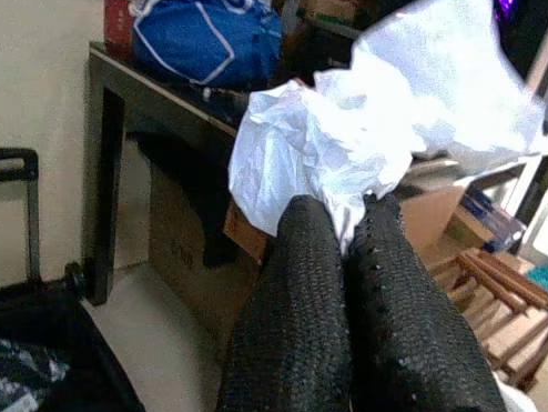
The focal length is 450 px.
Q: What's the camera depth reading for point (114,2) in centimetres? A rough figure will do. Leave out the unit.
A: 93
Q: i need the depth for point (415,90)
(in centimetres) A rough figure will do. Leave out the unit.
A: 11
Q: How far is point (111,69) from where the picture was taken in centimetres? A rough figure will do. Leave out the unit.
A: 89
Q: Work out whether point (298,0) or point (125,24) is the more distant one.
A: point (298,0)
Q: i need the depth for point (416,269)
(in centimetres) A rough figure will do. Leave out the unit.
A: 7
